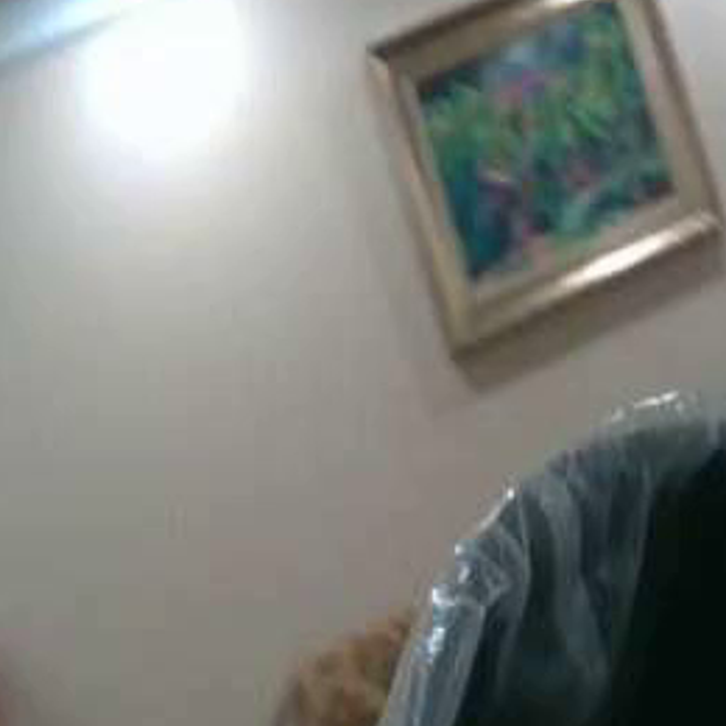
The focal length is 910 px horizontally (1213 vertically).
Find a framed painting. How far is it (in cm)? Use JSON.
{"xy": [551, 152], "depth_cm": 243.1}
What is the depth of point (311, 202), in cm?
238.7
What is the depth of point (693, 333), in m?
2.42
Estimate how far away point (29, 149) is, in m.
2.35
